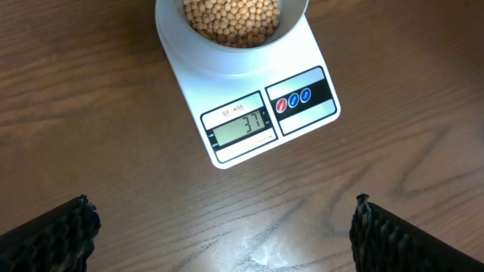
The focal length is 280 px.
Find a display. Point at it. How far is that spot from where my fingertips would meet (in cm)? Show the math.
Where the fingertips would meet: at (224, 217), depth ~ 9.5 cm
Display: at (246, 124), depth ~ 28.5 cm
Forward = object depth - fingertip depth = 28.5 - 9.5 = 19.0 cm
Right of the fingertips ~ 2.1 cm
Down from the fingertips ~ -2.9 cm
Total distance = sqrt(forward**2 + right**2 + down**2) = sqrt(19.0**2 + 2.1**2 + (-2.9)**2) = 19.3 cm
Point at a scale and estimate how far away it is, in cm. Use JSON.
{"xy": [259, 91], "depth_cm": 28.5}
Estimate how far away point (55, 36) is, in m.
0.29
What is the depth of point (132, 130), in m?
0.29
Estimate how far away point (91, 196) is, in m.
0.28
